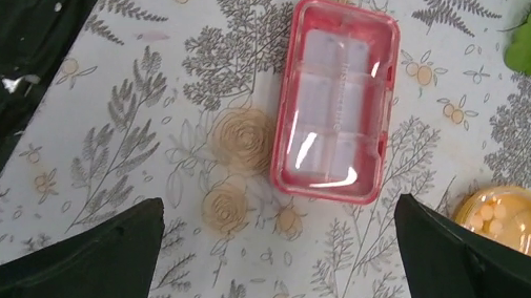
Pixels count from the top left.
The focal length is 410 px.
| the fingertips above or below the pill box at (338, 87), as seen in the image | Below |
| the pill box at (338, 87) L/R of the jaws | Right |
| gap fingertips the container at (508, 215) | 19.9 cm |
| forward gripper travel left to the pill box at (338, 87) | 11.4 cm |
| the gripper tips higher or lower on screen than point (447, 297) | Higher |
